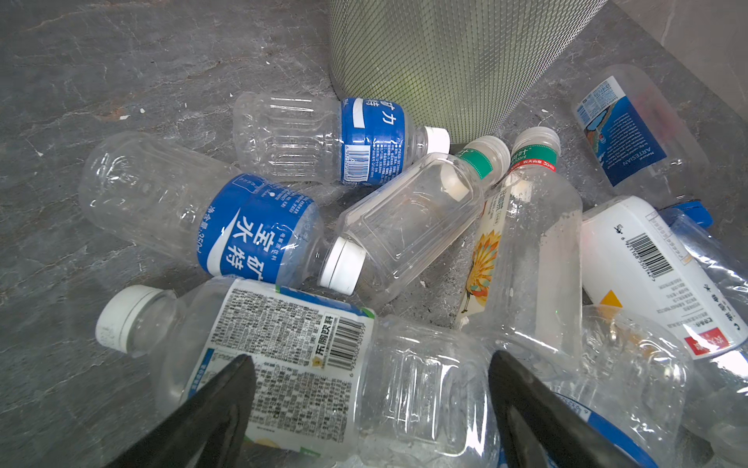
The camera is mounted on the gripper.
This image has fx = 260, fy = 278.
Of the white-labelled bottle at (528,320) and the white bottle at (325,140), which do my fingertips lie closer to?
the white-labelled bottle
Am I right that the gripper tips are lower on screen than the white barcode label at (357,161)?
yes
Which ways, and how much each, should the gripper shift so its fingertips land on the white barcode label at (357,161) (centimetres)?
left by 1.0cm, up by 3.9cm and forward by 12.7cm
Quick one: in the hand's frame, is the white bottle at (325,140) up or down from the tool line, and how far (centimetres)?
up by 5.3cm
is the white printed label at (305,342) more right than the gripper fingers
no
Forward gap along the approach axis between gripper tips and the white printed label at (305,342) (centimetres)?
2.3cm
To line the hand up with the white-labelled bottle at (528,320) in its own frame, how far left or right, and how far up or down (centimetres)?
right by 8.5cm and down by 2.1cm
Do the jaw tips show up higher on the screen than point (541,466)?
yes
